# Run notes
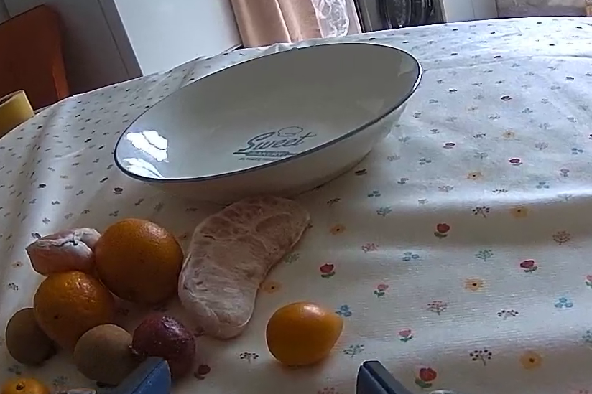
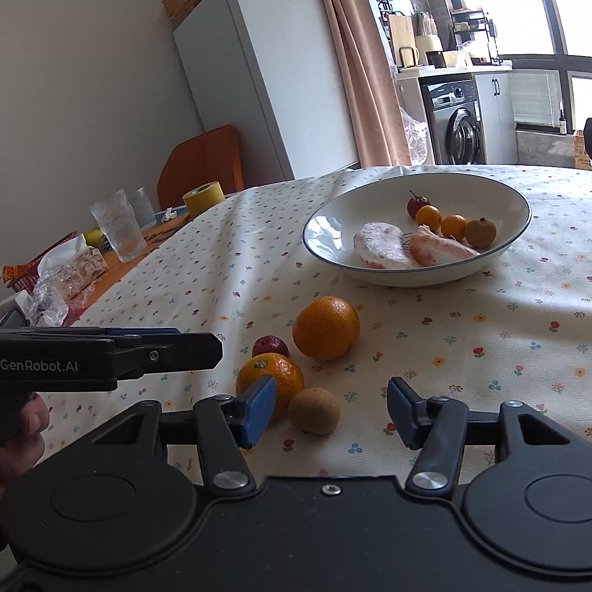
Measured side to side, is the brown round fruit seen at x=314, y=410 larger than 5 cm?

no

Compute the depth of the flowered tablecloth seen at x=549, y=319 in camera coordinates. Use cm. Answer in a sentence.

The flowered tablecloth seen at x=549, y=319 appears at a camera distance of 18.5 cm.

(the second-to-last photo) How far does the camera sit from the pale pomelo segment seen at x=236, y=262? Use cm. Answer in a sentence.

The image puts the pale pomelo segment seen at x=236, y=262 at a depth of 24.0 cm.

